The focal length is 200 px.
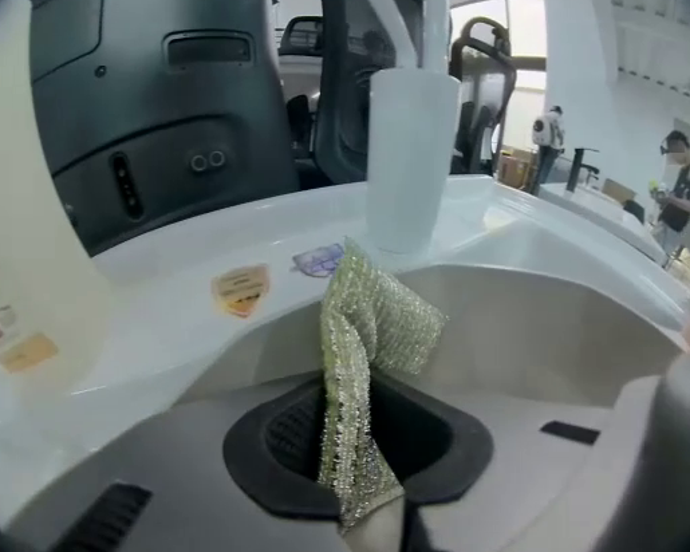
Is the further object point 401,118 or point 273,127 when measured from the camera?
point 273,127

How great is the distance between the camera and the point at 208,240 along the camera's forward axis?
13.2cm

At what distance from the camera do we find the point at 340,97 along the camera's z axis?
1.311 ft

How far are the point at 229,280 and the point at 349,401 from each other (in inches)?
3.83

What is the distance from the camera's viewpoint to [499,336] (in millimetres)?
121

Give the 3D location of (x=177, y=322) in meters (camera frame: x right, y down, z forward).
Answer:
(-0.093, 0.026, 0.093)

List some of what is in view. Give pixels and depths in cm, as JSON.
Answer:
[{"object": "folded green scrubber", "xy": [365, 327], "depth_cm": 10.0}]

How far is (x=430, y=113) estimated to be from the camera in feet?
0.304

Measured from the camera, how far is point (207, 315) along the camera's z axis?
0.100m

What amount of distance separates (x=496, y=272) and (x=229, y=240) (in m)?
0.189

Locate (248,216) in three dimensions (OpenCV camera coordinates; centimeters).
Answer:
(-7.6, -4.7, 14.8)

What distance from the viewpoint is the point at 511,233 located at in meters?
0.186

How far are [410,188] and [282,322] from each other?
0.110 meters

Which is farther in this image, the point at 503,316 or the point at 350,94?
the point at 350,94

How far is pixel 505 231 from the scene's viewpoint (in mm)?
184

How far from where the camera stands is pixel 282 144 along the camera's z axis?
310mm

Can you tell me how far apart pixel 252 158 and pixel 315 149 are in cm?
23.8
